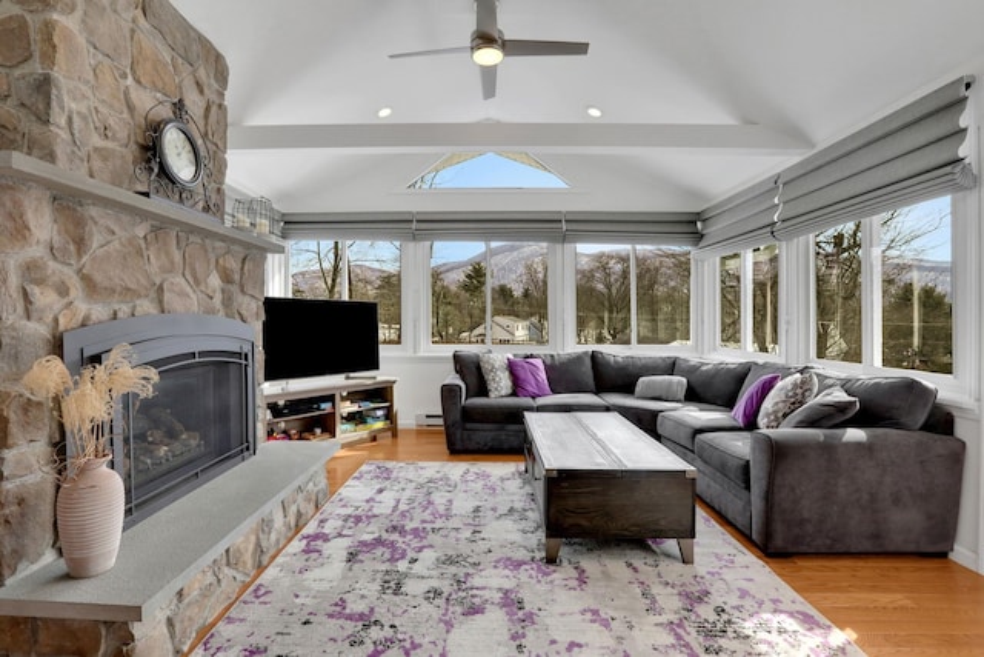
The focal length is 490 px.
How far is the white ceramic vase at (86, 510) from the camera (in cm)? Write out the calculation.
Edges: (90, 459), (90, 578)
True size ≈ 35.6 cm
Apparent size = 578 - 459 = 119 px
Distance from the camera = focal length · true size / apparent size = 490 · 35.6 / 119 = 146.6 cm
